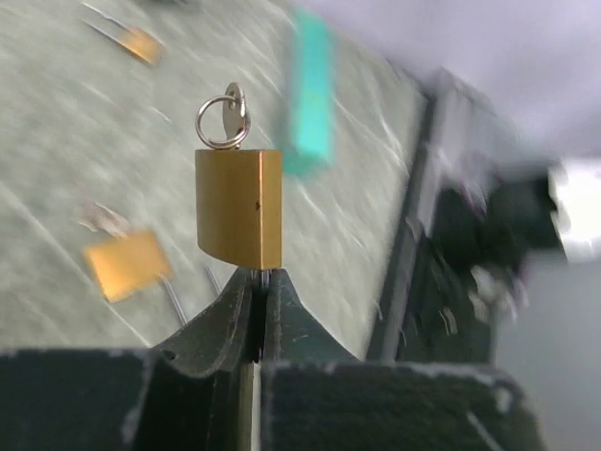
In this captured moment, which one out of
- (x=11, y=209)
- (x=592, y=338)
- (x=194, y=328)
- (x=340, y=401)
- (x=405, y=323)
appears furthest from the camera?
(x=592, y=338)

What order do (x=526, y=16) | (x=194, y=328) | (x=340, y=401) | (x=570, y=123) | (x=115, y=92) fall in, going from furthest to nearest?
(x=570, y=123)
(x=526, y=16)
(x=115, y=92)
(x=194, y=328)
(x=340, y=401)

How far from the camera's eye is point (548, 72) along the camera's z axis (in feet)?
2.007

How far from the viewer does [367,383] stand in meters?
0.033

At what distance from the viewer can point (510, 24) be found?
0.571 m

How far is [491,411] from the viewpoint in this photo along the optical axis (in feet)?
0.106

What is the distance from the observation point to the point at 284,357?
0.248ft

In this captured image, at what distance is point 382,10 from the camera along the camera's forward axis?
0.601 m

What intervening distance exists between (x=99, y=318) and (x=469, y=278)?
400 mm

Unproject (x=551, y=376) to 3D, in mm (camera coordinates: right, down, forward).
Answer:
(303, 183, 537)

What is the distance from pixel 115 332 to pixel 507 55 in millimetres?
599

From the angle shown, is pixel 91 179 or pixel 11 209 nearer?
pixel 11 209

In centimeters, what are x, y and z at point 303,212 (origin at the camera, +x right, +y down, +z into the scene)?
(0.3, -1.4, 46.0)

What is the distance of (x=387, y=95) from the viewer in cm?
59.1

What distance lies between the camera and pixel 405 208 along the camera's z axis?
533 millimetres

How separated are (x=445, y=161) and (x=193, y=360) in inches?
22.51

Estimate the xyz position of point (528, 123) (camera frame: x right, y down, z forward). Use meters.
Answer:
(0.356, -0.159, 0.692)

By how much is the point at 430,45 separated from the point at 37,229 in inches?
21.76

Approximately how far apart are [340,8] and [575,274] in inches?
19.81

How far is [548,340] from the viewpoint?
0.558m

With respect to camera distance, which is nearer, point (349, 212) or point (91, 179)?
point (91, 179)

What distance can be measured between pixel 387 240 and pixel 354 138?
131 millimetres

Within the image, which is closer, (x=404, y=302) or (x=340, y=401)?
(x=340, y=401)
